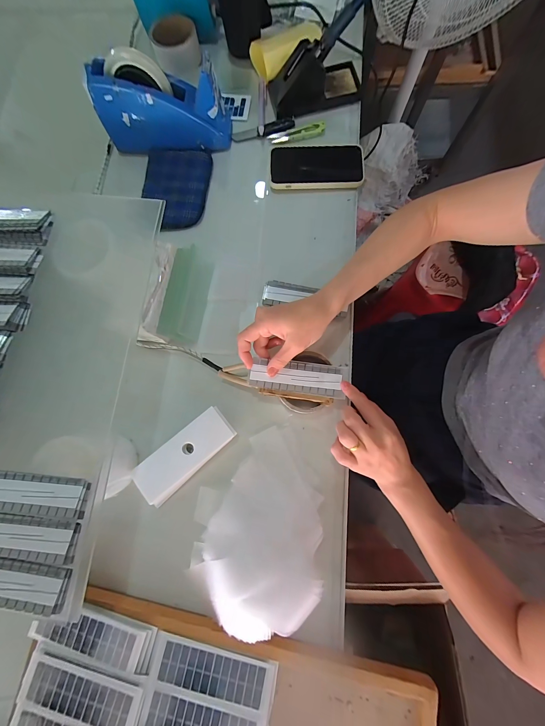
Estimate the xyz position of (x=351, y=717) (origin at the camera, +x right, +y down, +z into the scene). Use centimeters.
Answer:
(9.4, 42.6, 31.5)

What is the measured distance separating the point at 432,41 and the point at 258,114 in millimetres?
503

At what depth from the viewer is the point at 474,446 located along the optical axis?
1.143 ft

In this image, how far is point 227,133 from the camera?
48.2 centimetres

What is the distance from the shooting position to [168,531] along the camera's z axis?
460mm

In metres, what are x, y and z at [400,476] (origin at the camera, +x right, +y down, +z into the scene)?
(0.161, 0.144, 0.331)

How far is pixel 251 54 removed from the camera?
1.628ft

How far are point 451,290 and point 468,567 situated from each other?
0.699 meters

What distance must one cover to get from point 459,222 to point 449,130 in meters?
1.325

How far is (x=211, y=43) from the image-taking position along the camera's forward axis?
531mm

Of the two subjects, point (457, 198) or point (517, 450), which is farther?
point (457, 198)

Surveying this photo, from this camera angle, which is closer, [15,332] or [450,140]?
[15,332]

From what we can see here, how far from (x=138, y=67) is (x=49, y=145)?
311 millimetres

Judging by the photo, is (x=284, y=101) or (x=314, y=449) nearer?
(x=314, y=449)

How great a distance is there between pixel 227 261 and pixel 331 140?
0.292 metres

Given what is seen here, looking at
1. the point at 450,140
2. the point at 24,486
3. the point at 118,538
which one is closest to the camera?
the point at 24,486

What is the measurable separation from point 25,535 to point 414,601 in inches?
28.69

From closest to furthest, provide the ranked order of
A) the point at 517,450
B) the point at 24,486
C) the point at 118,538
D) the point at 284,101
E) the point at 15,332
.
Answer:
the point at 517,450
the point at 24,486
the point at 15,332
the point at 118,538
the point at 284,101

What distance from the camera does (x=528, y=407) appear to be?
24.5 cm

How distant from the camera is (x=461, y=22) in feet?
1.903

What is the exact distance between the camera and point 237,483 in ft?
1.204

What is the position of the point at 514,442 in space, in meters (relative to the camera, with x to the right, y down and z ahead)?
(0.235, 0.078, 0.255)

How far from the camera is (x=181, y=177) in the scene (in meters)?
0.482
